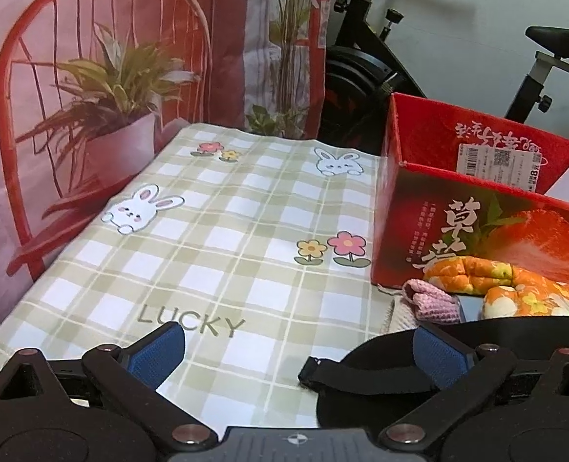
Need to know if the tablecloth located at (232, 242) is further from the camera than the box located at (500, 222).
Yes.

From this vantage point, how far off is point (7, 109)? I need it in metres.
0.323 metres.

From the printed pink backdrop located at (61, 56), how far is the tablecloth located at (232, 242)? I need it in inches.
12.9 inches.

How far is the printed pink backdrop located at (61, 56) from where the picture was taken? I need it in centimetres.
36.2 centimetres.

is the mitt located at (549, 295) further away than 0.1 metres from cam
Yes.

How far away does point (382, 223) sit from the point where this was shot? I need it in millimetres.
326 millimetres.

